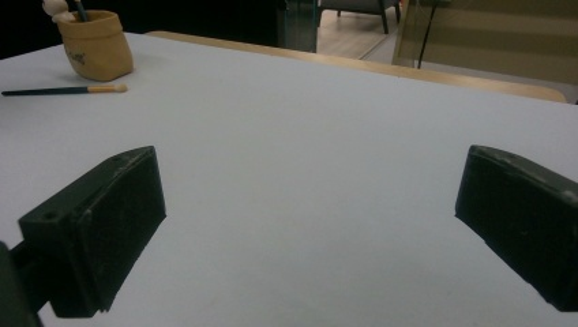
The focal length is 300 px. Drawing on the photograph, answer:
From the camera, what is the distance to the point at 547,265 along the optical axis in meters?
0.066

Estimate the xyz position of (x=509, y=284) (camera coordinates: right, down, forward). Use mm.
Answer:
(121, 66, 161)

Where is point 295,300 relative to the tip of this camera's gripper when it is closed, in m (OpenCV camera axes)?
(-0.005, 0.068, 0.047)

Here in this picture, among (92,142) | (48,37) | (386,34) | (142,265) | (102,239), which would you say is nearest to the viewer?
(102,239)

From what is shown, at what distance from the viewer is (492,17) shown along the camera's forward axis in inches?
48.05

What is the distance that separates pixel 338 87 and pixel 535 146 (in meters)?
0.209

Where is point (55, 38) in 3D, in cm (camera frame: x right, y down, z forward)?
(-63.8, -34.1, 80.4)

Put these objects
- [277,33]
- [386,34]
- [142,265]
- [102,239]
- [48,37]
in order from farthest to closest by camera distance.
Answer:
[386,34], [277,33], [48,37], [142,265], [102,239]

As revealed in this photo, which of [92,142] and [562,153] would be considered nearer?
[562,153]

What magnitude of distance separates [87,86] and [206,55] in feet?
0.605

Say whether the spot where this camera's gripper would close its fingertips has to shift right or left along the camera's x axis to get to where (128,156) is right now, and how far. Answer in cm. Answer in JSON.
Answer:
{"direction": "left", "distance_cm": 5.2}

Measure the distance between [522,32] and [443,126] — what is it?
130.9 cm

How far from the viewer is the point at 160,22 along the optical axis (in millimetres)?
1178

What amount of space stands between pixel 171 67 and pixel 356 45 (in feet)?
8.892

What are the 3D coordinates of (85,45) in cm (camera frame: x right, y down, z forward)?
(-26.2, -15.2, 37.8)

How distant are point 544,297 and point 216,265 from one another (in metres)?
0.154

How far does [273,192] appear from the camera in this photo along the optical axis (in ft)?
0.745

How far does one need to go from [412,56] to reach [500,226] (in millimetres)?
1605

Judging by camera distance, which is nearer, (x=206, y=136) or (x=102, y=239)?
(x=102, y=239)

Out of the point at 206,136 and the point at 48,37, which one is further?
the point at 48,37

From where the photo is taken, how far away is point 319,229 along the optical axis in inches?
7.78

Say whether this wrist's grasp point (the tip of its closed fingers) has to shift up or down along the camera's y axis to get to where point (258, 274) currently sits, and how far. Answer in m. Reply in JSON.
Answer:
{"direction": "down", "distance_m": 0.058}

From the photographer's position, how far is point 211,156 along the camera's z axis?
0.268 m

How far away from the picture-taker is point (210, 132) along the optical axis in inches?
11.76

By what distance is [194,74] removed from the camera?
0.427 m

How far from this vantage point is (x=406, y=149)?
10.48 inches

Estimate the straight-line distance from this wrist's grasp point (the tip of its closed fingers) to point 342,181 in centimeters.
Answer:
12.7
